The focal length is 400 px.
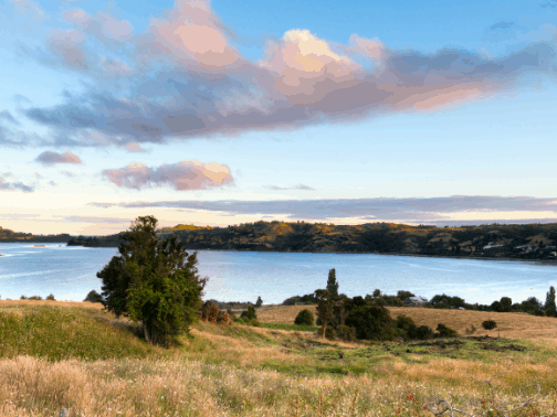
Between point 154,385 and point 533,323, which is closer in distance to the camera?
point 154,385

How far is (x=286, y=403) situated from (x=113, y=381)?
433cm

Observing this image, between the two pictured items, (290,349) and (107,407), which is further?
(290,349)

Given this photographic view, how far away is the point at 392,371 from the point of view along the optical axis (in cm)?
2040

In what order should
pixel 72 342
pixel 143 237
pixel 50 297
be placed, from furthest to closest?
1. pixel 50 297
2. pixel 143 237
3. pixel 72 342

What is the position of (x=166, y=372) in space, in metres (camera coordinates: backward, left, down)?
(-11.62, 3.48, 5.11)

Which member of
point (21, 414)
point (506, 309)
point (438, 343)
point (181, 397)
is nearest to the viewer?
point (21, 414)

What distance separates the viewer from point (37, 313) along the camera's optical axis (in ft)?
76.1

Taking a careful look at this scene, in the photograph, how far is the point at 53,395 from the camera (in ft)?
26.2

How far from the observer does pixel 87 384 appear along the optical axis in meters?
8.30

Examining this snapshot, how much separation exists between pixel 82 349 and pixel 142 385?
1507 centimetres

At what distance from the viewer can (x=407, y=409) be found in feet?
23.2

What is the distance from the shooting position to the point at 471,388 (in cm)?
1591

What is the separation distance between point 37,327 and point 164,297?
7.94 metres

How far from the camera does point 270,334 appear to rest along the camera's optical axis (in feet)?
148

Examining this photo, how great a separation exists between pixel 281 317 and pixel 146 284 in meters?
47.2

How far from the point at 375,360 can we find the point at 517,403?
63.8 feet

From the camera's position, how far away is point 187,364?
1503 cm

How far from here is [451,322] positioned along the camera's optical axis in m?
59.6

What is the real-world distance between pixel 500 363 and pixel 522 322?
3680cm

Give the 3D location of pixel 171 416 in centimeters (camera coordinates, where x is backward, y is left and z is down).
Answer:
(-737, 211, 414)

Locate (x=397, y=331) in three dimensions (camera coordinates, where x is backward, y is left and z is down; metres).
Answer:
(-54.79, -15.83, 17.08)

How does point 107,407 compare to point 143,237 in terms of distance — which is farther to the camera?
point 143,237
